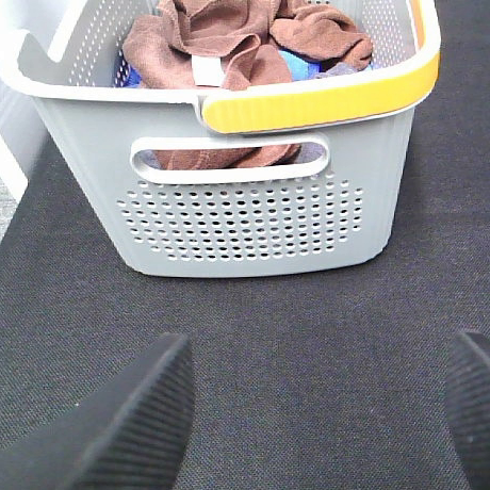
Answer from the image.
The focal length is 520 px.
Q: What's the remaining forward stroke to the towel at (172, 48)?
A. 41.2 centimetres
B. 28.3 centimetres
C. 19.5 centimetres
A: A
Q: What's the remaining forward stroke to the grey basket at (257, 218)?
A. 10.6 centimetres
B. 16.0 centimetres
C. 24.1 centimetres
A: C
Q: The towel at (172, 48) - up or down from the gripper's centerline in the wrist image?
A. up
B. down
A: A
Q: What's the sideways correction so the jaws line up with the towel at (172, 48)?
A. left by 12.7 centimetres
B. right by 12.7 centimetres
A: A
Q: Which way should I jog the tool to line it up with the grey basket at (257, 218), left or right?
A. right
B. left
A: B
